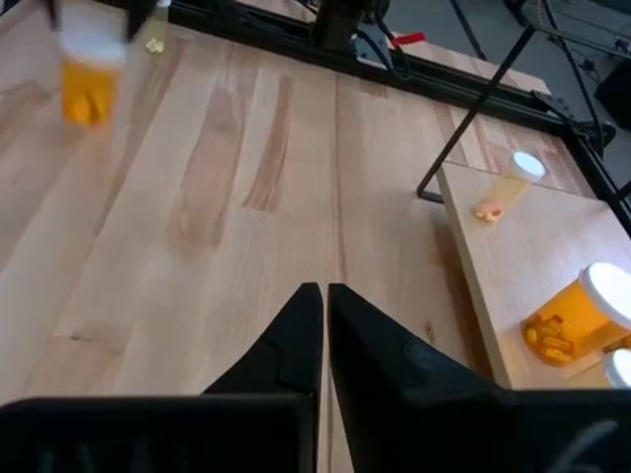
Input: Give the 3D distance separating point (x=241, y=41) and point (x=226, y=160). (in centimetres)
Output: 23 centimetres
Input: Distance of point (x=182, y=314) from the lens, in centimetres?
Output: 28 centimetres
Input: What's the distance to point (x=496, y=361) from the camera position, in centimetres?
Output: 29 centimetres
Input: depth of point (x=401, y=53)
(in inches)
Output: 23 inches
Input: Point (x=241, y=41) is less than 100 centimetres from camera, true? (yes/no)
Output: yes
